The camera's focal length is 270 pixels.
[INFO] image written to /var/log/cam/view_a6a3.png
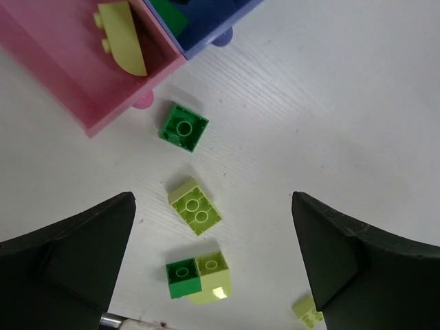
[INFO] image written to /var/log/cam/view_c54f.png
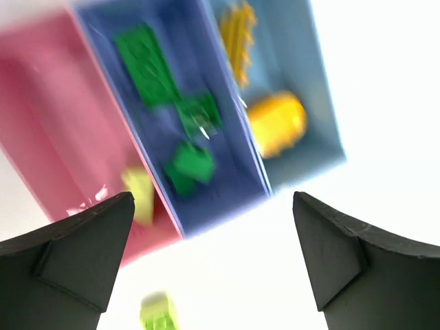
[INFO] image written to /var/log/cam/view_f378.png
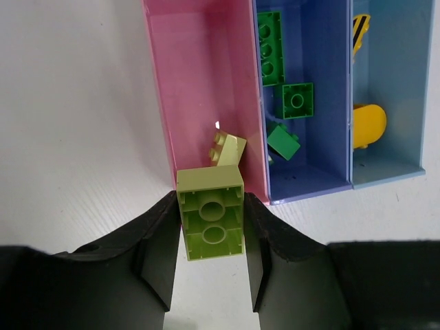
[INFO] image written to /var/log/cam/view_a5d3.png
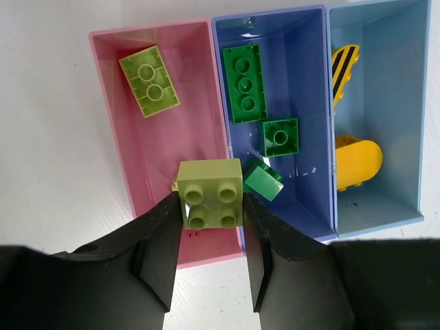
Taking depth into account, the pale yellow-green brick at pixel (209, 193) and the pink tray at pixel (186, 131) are 12.1 cm apart.
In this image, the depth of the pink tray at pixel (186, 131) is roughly 24.6 cm.
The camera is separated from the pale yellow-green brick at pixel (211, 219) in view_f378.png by 13.4 cm.
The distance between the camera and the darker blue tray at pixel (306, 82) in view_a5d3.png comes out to 21.0 cm.
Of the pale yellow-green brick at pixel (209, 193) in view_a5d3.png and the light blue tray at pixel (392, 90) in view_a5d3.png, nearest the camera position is the pale yellow-green brick.
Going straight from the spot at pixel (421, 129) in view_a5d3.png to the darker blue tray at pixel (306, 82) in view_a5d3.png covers 9.2 cm.
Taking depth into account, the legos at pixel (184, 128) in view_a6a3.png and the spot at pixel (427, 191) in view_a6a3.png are 35.7 cm apart.
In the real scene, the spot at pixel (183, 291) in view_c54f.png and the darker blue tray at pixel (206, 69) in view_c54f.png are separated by 23.5 cm, point to point.
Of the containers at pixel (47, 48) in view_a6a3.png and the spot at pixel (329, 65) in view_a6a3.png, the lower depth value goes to the containers at pixel (47, 48) in view_a6a3.png.
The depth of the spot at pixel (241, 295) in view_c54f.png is 32.1 cm.
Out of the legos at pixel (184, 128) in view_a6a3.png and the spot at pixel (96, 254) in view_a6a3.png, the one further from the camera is the legos at pixel (184, 128) in view_a6a3.png.
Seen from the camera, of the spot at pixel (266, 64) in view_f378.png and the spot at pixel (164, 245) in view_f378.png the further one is the spot at pixel (266, 64) in view_f378.png.
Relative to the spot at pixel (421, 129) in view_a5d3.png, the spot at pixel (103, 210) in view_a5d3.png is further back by 5.8 cm.
